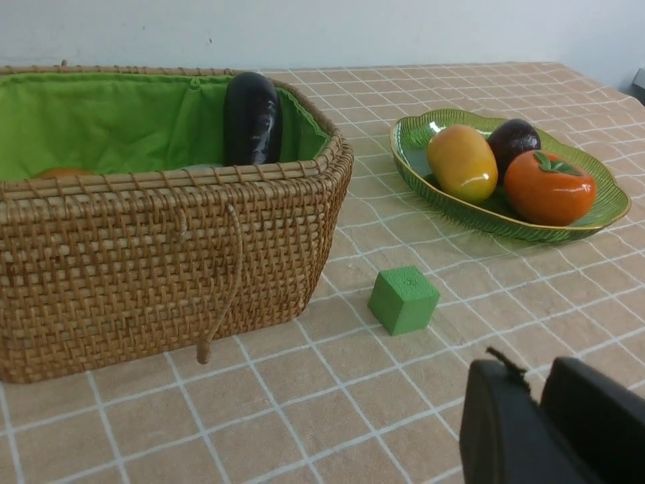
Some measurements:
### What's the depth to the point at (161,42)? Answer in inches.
About 29.7 inches.

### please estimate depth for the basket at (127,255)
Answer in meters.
About 0.326 meters.

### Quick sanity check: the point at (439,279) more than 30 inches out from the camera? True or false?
False.

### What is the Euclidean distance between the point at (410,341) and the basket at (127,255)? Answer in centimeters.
About 22.5 centimeters.

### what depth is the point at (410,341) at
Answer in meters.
About 0.455 meters.

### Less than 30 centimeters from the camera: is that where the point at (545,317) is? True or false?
False.

